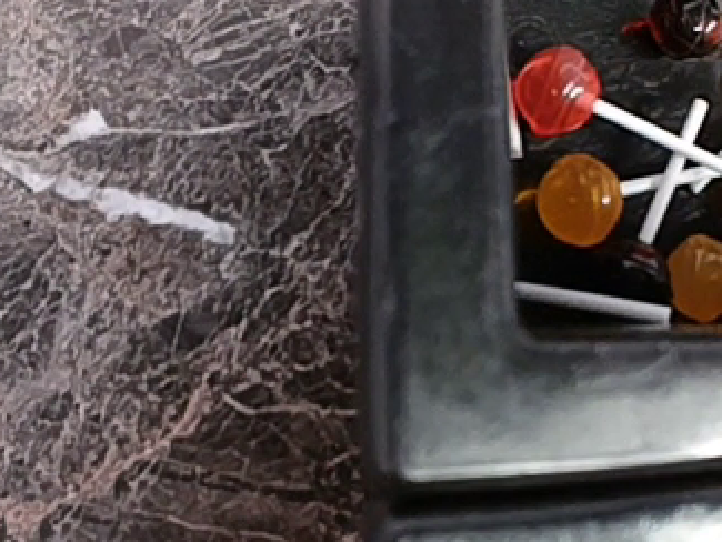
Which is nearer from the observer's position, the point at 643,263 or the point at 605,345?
the point at 605,345

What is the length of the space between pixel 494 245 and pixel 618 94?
9.7 cm

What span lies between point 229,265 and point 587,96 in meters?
0.081

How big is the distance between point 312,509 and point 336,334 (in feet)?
0.124

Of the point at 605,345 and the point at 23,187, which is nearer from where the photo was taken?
the point at 605,345

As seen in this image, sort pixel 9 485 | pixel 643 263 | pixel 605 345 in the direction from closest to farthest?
pixel 605 345 < pixel 643 263 < pixel 9 485

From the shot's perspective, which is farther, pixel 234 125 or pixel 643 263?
pixel 234 125

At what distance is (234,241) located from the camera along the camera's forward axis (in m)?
0.161

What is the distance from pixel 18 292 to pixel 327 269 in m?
0.067

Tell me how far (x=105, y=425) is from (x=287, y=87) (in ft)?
0.272

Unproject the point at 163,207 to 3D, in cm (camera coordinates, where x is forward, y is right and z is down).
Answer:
(16.0, -4.2, -1.4)

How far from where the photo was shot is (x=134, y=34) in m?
0.164

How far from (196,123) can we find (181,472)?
0.245 feet

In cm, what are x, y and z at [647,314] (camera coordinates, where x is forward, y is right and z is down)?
(11.7, 4.6, 0.7)

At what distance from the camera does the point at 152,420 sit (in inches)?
6.06

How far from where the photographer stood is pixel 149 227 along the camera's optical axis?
0.159 metres

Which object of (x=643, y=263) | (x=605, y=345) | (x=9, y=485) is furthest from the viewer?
(x=9, y=485)

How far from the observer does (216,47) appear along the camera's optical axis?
166mm

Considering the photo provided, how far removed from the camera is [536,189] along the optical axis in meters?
0.123

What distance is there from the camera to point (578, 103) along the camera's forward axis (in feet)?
0.391

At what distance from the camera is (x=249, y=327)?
0.159 metres

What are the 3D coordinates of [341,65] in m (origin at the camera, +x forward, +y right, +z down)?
(0.170, -0.005, -0.047)

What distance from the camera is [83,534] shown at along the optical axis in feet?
0.486
